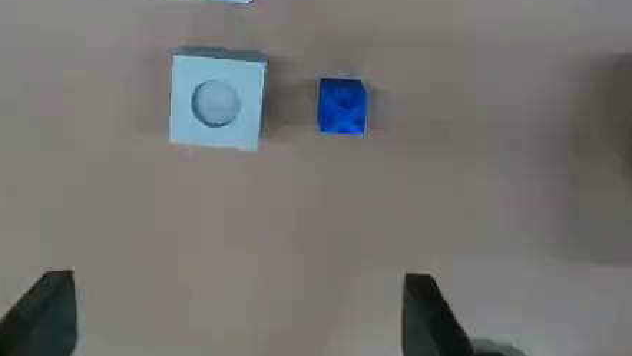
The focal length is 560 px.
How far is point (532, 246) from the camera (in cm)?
66.3
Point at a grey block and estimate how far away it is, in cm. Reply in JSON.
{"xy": [218, 98], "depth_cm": 55.9}
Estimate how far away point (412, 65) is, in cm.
61.9
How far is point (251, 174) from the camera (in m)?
0.65
